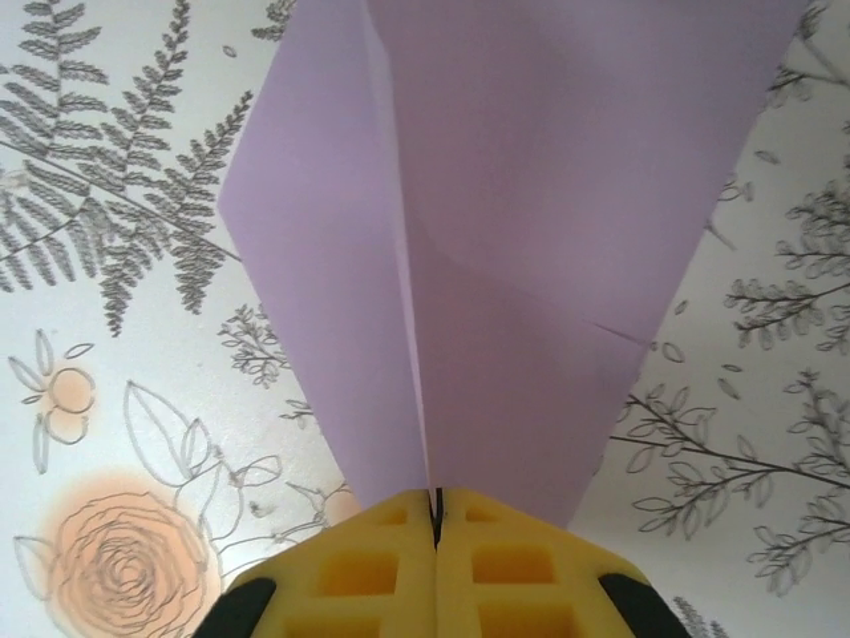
Input: By how much should the gripper move forward to bring its tips level with the paper plane at (531, 239)? Reply in plain English.
Output: The approach depth from the fingertips to the paper plane at (531, 239) is about 37mm.
Input: How far do I shift left or right to line up with the paper plane at (531, 239)? Reply in plain English.
Output: Laterally, the paper plane at (531, 239) lies away from the gripper tips by 21mm to the right.
Input: Vertical offset of the paper plane at (531, 239) w.r.t. gripper axis, end-effector frame. Reply in plain English.
Output: To bring the jaws onto the paper plane at (531, 239) vertically in the wrist view, the gripper should travel 40mm up.
